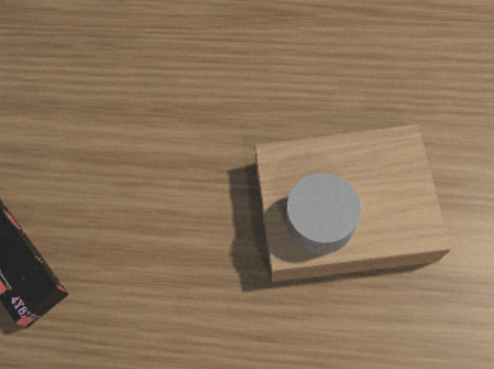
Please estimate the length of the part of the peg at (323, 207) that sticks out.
3 cm

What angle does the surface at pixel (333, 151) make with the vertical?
90 deg

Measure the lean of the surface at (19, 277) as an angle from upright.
90 deg

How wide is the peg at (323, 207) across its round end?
4 cm

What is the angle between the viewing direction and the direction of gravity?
20 deg

